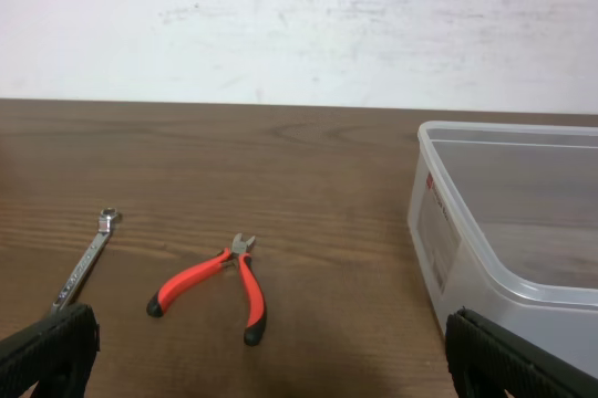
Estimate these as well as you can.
[request] If the silver wrench at (111, 217) were pushed a little toward the right edge of the frame, would it get farther from the centre?
[reply] no
[request] In the camera's view, would moving the gripper a little to the right bring it sideways nearer to the silver wrench at (111, 217)?
[reply] no
